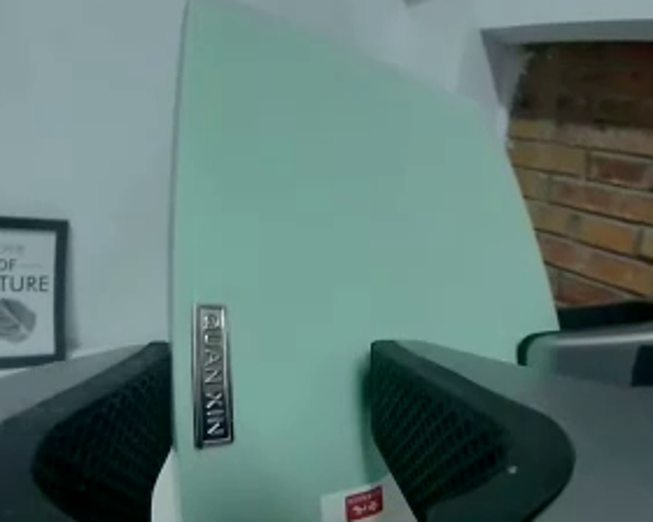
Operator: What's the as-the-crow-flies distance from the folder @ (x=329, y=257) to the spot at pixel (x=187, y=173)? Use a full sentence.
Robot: Measured in 3D, the distance from the folder @ (x=329, y=257) to the spot at pixel (x=187, y=173) is 49 mm.
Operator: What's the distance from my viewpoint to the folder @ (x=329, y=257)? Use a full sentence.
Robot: In camera coordinates, the folder @ (x=329, y=257) has a depth of 110 mm.
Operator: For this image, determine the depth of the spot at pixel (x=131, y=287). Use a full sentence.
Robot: Seen from the camera, the spot at pixel (x=131, y=287) lies at a depth of 486 mm.
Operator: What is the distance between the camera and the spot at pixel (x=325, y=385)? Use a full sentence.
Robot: By my estimate, the spot at pixel (x=325, y=385) is 103 mm from the camera.
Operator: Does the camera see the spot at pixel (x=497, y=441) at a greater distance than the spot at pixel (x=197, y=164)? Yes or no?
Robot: No
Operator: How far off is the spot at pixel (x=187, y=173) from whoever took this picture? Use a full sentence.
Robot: By my estimate, the spot at pixel (x=187, y=173) is 91 mm from the camera.
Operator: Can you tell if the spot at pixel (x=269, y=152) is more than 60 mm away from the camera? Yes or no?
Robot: Yes
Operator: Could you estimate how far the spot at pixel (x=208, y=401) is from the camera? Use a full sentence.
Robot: From where the picture was taken, the spot at pixel (x=208, y=401) is about 84 mm away.
